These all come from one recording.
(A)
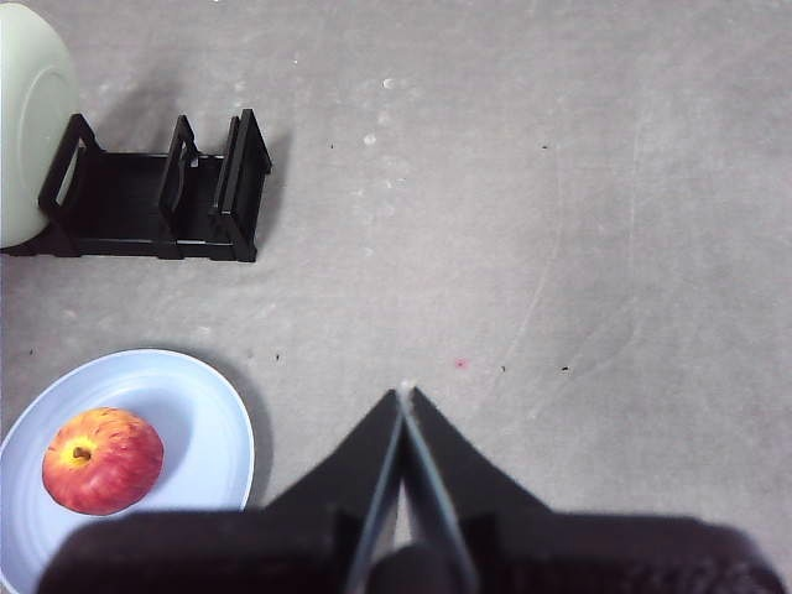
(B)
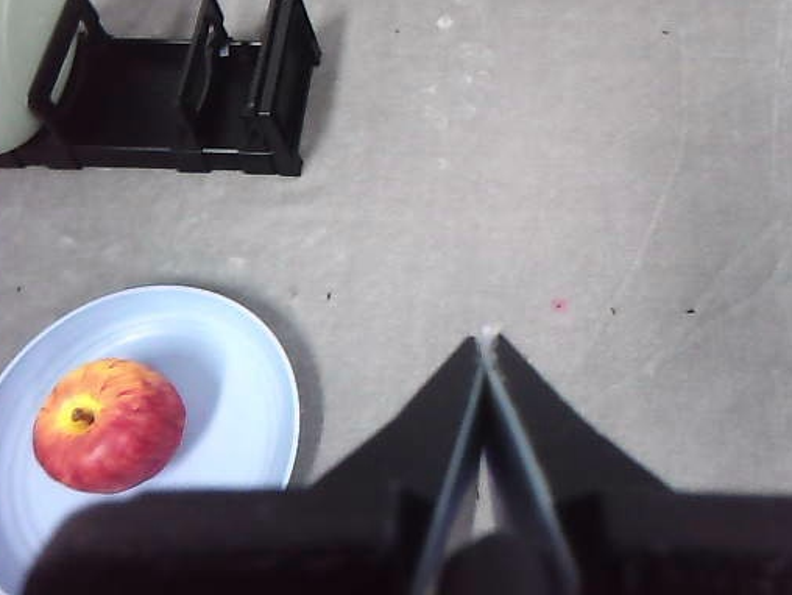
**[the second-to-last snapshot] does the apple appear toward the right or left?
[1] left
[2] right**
1

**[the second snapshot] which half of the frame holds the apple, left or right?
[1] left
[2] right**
1

